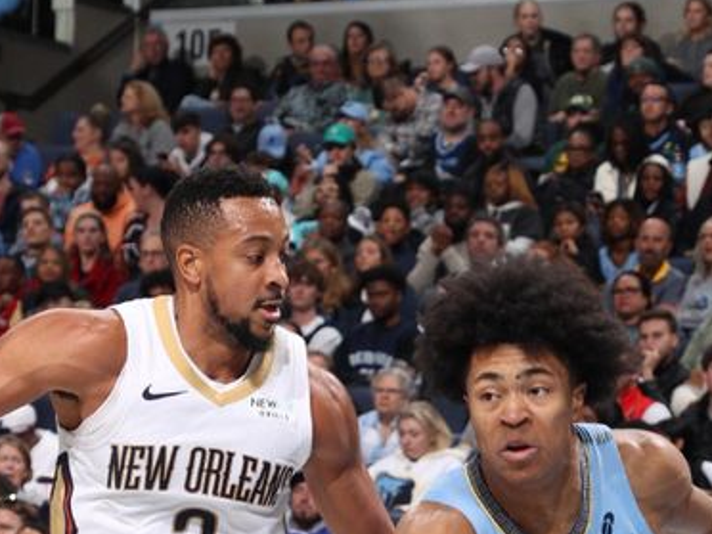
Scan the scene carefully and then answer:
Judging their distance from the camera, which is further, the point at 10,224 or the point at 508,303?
the point at 10,224

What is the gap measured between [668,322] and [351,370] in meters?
2.10

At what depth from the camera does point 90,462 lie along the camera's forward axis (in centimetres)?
603

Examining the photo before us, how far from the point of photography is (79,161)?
60.3ft

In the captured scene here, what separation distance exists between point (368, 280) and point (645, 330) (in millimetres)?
2029

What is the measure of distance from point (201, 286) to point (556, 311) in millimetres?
1131

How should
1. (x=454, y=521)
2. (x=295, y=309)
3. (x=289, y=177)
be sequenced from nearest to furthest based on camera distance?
1. (x=454, y=521)
2. (x=295, y=309)
3. (x=289, y=177)

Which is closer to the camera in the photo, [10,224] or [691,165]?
[691,165]

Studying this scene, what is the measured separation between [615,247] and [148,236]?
2929 mm

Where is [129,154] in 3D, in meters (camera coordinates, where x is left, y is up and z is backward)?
(1.53, 0.76, -17.24)

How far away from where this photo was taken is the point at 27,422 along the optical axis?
14101mm

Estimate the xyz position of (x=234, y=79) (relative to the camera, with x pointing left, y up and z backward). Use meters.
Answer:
(0.94, 1.45, -19.66)

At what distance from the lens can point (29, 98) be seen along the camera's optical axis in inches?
898

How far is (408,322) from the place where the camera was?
1426 cm

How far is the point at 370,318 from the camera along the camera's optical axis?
47.3 feet

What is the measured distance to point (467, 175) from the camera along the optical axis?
1609 cm

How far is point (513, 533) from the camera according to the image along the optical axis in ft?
17.4

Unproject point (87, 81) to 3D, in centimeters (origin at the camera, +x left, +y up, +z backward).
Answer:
(244, 169, -2318)

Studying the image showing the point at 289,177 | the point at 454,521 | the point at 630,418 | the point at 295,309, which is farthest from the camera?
the point at 289,177

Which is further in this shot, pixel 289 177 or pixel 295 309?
pixel 289 177

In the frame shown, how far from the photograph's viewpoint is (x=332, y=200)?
16.0 metres

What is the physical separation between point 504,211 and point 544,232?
1.00 ft

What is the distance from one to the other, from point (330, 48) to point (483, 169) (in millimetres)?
3295
